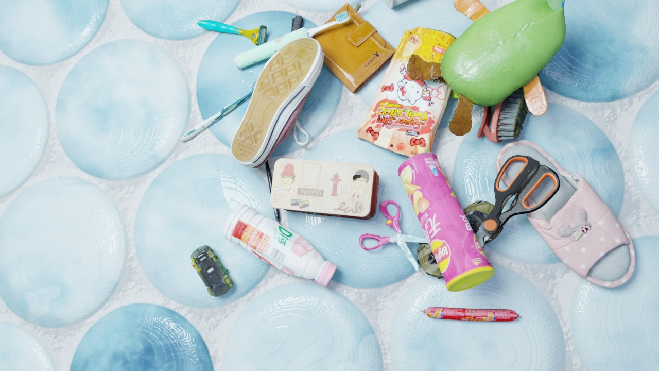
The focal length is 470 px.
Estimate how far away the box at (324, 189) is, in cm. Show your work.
Opposite edges: (271, 184), (377, 194)
Actual size across the line of sight: about 17.9 cm
Size in the image = sqrt((377 - 271)^2 + (194 - 184)^2) = 106 px
Distance = focal length * actual size / size in the image = 470 * 17.9 / 106 = 79.4 cm
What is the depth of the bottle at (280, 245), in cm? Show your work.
Opposite edges: (229, 215), (331, 277)
Actual size across the line of sight: about 20.0 cm
Size in the image = sqrt((331 - 229)^2 + (277 - 215)^2) = 119 px
Distance = focal length * actual size / size in the image = 470 * 20.0 / 119 = 79.0 cm
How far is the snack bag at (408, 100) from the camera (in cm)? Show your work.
Opposite edges: (437, 30), (389, 150)
Actual size across the line of sight: about 21.8 cm
Size in the image = sqrt((437 - 389)^2 + (150 - 30)^2) = 129 px
Distance = focal length * actual size / size in the image = 470 * 21.8 / 129 = 79.4 cm
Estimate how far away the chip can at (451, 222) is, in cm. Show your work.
Opposite edges: (408, 157), (473, 287)
Actual size across the line of sight: about 22.1 cm
Size in the image = sqrt((473 - 408)^2 + (287 - 157)^2) = 145 px
Distance = focal length * actual size / size in the image = 470 * 22.1 / 145 = 71.6 cm
